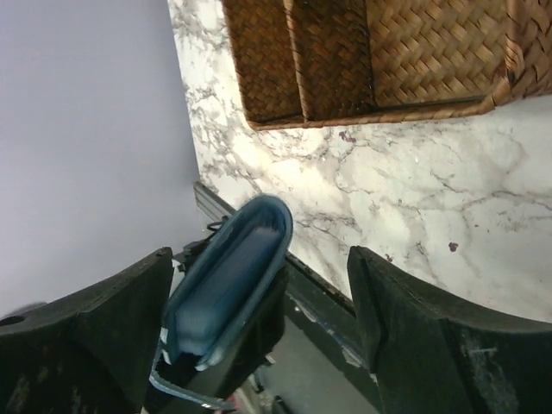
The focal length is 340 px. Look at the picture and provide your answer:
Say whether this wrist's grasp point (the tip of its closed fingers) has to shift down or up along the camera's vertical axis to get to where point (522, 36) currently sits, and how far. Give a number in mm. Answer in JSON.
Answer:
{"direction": "up", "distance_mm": 89}

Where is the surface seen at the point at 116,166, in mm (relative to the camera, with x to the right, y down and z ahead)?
(-376, -98, 776)

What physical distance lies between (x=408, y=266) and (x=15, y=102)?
2.457ft

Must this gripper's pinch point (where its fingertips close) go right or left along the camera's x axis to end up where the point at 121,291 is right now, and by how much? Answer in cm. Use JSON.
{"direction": "left", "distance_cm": 3.9}

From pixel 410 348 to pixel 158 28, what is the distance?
824 millimetres

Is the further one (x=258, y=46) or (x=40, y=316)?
(x=258, y=46)

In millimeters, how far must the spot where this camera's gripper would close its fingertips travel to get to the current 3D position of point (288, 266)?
423

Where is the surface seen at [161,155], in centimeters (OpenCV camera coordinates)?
(-28.6, -13.1, 82.3)

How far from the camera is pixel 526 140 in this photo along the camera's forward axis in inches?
8.20

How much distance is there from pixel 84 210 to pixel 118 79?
0.992ft

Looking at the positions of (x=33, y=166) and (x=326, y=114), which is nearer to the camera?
(x=326, y=114)

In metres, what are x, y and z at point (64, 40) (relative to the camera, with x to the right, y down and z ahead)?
(-0.415, -0.326, 0.646)

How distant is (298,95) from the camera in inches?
15.09

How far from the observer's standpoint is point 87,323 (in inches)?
3.11

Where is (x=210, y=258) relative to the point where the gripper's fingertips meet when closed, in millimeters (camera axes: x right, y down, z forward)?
(-23, 2, -3)

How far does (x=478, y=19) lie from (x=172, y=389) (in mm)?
302

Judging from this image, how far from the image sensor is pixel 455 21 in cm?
22.2

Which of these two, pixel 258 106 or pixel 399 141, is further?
pixel 258 106

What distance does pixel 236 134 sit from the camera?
0.576m

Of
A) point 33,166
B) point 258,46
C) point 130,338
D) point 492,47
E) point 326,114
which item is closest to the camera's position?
point 130,338

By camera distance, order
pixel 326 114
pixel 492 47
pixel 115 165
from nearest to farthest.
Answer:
pixel 492 47 < pixel 326 114 < pixel 115 165

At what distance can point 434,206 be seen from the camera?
281 millimetres

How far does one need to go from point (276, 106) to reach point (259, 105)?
0.84 inches

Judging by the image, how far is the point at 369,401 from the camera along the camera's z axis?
0.461 m

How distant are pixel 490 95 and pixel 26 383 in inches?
7.14

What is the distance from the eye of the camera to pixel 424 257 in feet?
1.005

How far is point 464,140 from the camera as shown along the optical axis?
242mm
